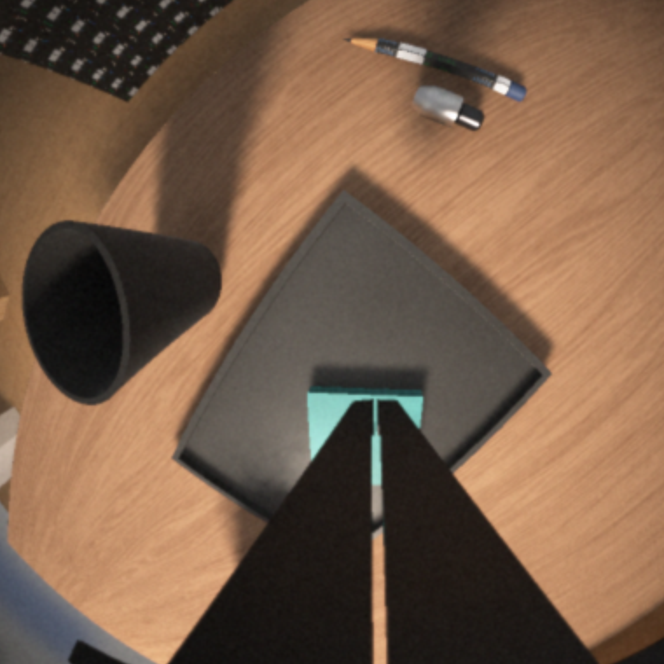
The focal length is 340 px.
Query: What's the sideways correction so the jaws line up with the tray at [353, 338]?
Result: Close to 1.1 centimeters left.
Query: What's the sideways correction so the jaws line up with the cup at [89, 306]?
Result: Close to 14.1 centimeters left.
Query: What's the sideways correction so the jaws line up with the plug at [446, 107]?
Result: Close to 3.5 centimeters right.
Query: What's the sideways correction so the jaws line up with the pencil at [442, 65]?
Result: Close to 3.7 centimeters right.
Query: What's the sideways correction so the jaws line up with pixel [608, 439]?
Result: Close to 18.2 centimeters right.
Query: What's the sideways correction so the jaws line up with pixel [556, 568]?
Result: Close to 19.0 centimeters right.
